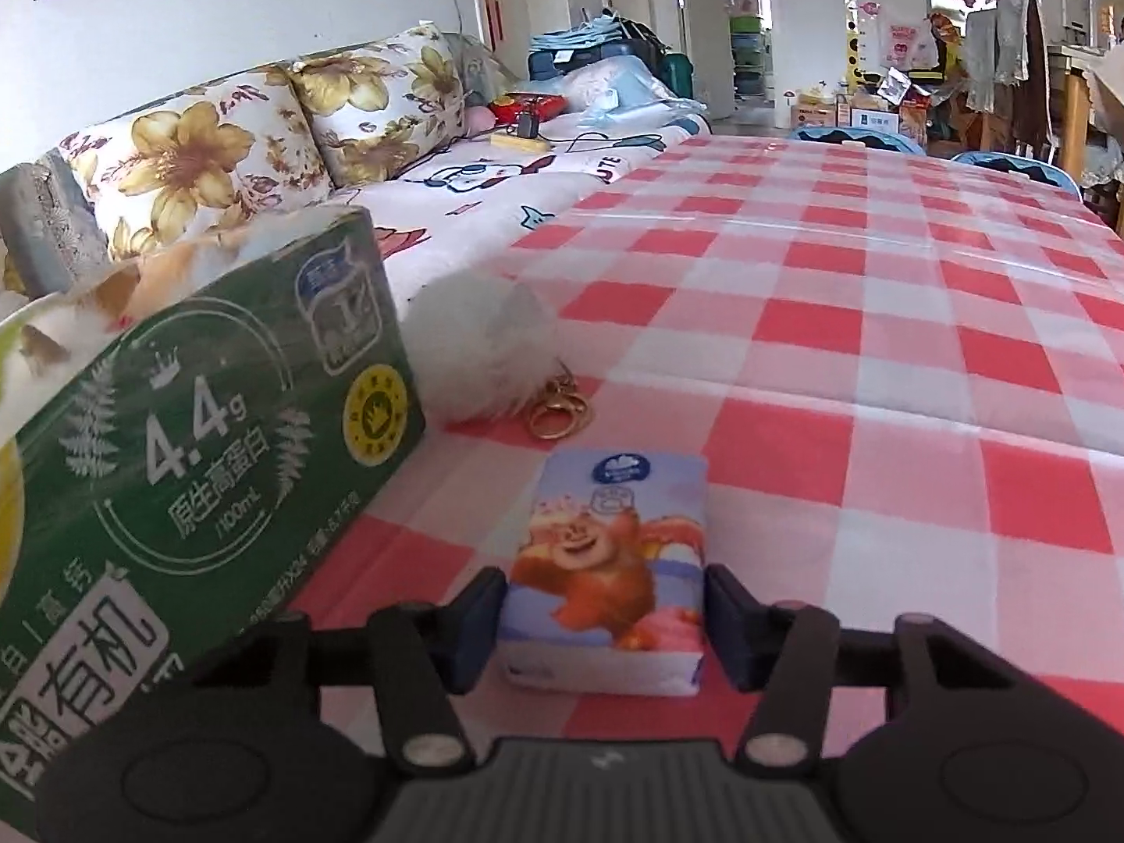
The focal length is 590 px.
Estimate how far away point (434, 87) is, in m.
1.089
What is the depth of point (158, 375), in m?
0.105
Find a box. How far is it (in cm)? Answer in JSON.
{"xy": [161, 507], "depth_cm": 10.8}
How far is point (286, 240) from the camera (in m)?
0.141
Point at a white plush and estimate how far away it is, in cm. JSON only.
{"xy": [477, 334], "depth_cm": 20.2}
